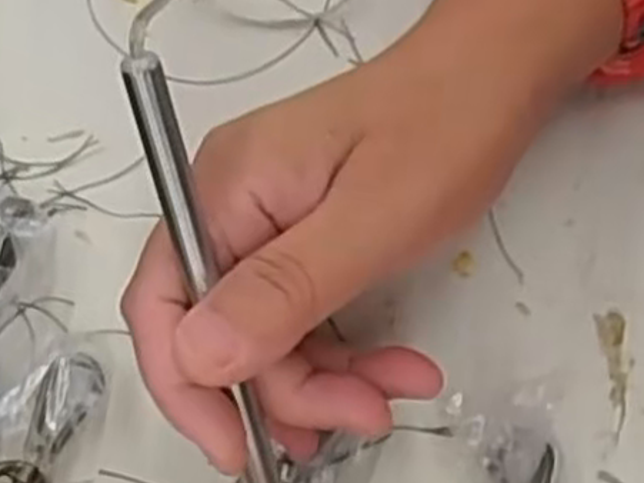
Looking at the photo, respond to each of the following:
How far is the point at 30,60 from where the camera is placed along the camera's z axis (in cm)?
34.6

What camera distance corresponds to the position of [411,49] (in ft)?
0.885

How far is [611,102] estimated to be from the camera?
1.112ft

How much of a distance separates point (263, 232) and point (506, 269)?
0.336ft

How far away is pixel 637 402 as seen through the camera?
30.4 cm

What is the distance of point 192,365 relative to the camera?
0.225 m

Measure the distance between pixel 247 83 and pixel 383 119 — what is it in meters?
0.110

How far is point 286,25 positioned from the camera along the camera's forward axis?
0.351 metres

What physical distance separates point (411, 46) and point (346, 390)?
0.090 meters

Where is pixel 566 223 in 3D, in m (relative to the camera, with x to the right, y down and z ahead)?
(0.074, -0.005, 0.326)

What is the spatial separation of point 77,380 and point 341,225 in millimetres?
102

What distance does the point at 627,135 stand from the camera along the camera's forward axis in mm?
337

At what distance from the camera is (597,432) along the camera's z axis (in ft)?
0.987

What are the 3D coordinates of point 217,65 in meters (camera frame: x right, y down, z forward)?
(-0.035, -0.059, 0.345)

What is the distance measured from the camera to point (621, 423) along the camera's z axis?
30.1 centimetres

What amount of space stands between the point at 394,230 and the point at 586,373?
99mm

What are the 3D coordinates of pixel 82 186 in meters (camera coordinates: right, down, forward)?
(-0.078, -0.018, 0.330)

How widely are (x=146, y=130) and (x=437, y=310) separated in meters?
0.123
